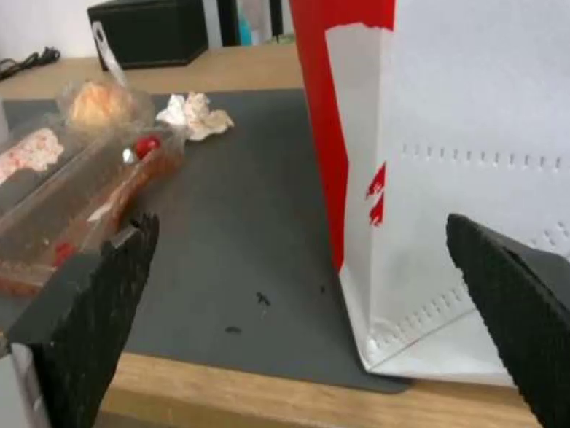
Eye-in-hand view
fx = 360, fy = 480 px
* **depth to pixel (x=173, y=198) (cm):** 33.6
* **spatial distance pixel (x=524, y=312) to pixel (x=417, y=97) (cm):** 8.0
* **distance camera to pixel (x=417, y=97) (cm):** 14.8
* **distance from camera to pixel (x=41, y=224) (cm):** 30.1
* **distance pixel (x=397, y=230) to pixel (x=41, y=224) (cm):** 29.5
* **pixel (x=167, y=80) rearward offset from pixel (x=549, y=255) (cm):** 55.2
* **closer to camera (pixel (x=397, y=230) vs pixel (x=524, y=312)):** pixel (x=524, y=312)
